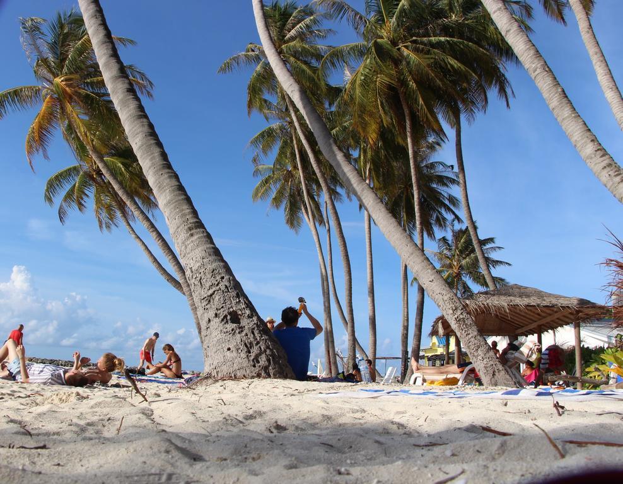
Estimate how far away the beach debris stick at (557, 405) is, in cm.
271.3
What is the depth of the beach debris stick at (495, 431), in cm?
231.1
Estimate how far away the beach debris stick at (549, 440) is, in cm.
173.7
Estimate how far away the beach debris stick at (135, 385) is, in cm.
320.9
